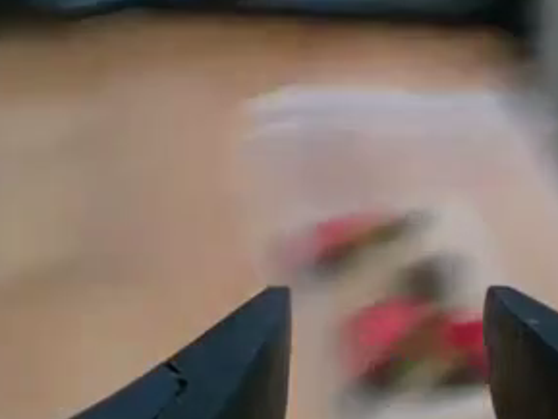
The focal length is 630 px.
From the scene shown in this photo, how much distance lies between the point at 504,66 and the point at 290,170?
0.222 m

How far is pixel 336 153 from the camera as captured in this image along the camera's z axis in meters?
0.384

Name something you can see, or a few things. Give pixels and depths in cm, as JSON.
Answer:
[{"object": "tupperware", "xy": [375, 159], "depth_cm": 38.9}]

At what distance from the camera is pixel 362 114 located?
411mm

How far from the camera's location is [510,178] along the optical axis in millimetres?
404

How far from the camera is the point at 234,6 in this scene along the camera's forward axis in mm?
429

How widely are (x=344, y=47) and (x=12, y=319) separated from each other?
11.26 inches

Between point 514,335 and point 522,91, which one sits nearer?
point 514,335

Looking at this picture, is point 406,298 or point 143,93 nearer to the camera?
point 406,298

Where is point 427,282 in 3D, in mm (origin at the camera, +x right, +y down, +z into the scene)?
(83, 40, 340)

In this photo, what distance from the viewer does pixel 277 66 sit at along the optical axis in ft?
1.379

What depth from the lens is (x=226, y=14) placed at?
17.33 inches

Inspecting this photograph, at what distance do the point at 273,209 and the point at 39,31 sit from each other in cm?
18.4

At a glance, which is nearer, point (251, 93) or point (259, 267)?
point (259, 267)

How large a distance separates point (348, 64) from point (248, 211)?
0.506 feet

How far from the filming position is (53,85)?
368 mm

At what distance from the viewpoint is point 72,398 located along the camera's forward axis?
26.7 cm

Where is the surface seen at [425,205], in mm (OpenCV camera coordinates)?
(90, -2, 374)
